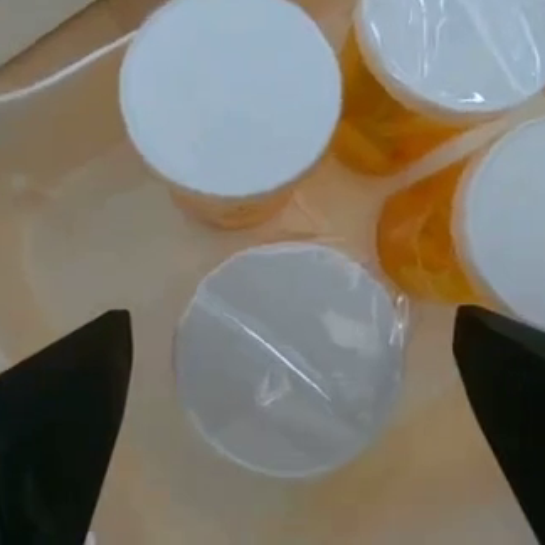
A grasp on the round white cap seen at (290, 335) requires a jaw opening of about 4.4 centimetres.
